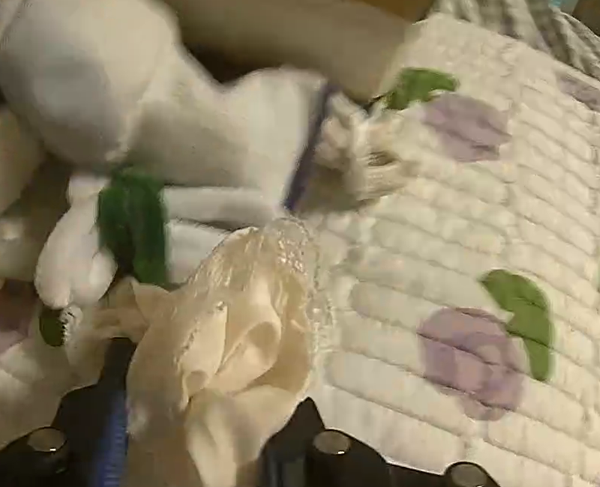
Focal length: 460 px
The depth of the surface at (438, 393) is 0.147 metres.
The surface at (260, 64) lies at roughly 0.164 metres from the camera.
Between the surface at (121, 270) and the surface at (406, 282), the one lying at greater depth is the surface at (406, 282).
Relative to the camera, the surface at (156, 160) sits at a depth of 0.134 metres.
